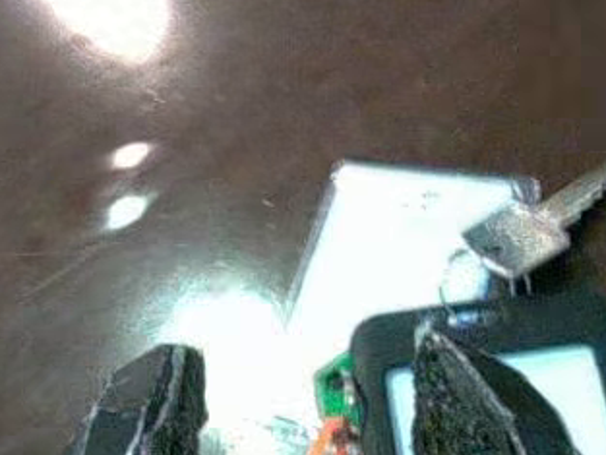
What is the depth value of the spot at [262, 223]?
22.5 centimetres.
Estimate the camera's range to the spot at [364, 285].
20.0 centimetres.
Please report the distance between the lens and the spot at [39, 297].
24.2 centimetres.
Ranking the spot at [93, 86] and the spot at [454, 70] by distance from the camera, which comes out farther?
The spot at [93, 86].
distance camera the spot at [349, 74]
24.3 centimetres.
